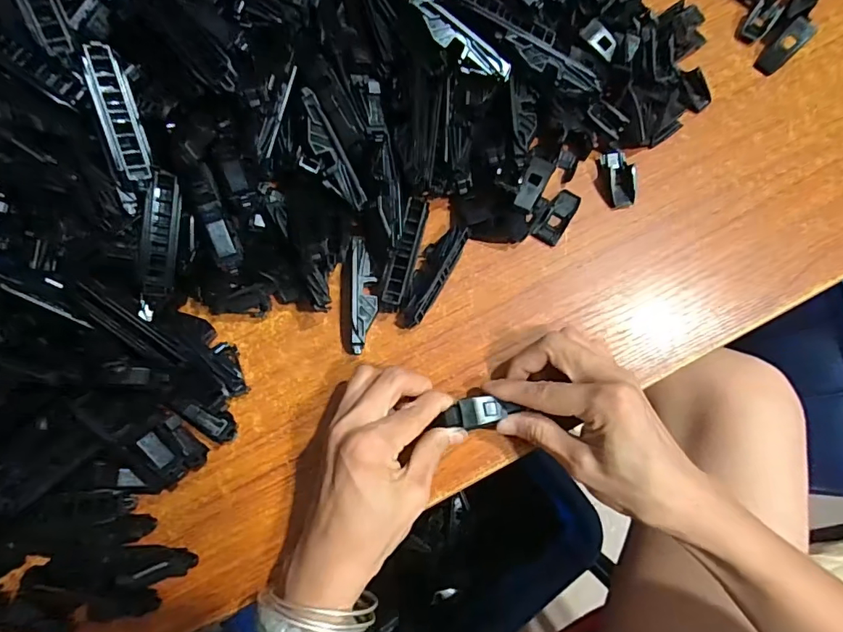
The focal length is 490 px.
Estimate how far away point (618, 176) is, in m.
0.345
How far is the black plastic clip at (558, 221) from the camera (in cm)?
34.9
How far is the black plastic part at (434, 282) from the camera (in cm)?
33.4
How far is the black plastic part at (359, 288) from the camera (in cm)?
33.0
